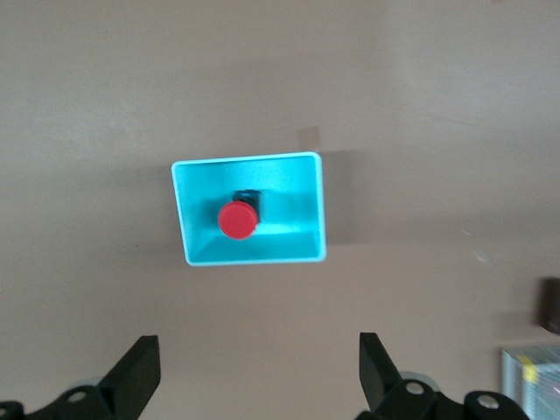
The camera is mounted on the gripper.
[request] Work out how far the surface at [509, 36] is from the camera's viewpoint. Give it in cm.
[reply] Around 34.0 cm.
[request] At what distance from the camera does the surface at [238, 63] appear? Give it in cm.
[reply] The surface at [238, 63] sits about 36.6 cm away.
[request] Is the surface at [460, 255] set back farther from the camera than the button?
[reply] yes
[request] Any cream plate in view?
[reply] no
